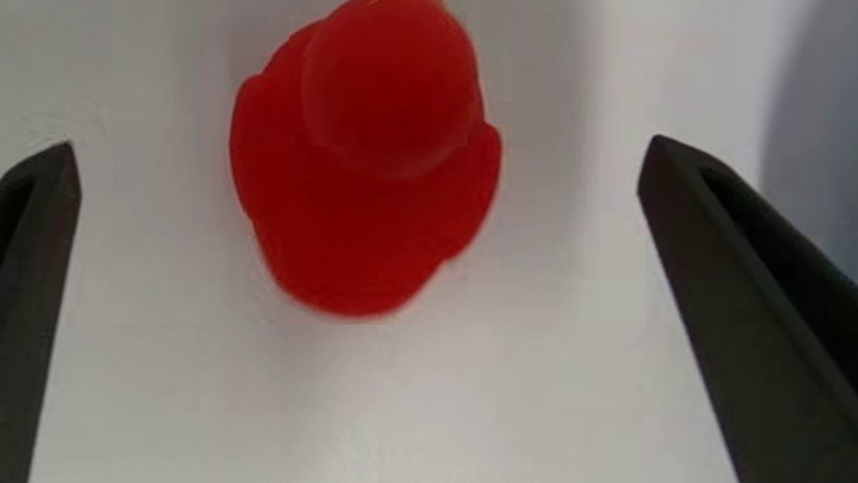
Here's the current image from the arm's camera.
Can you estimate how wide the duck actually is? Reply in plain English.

Side to side, the width of the duck is about 46 millimeters.

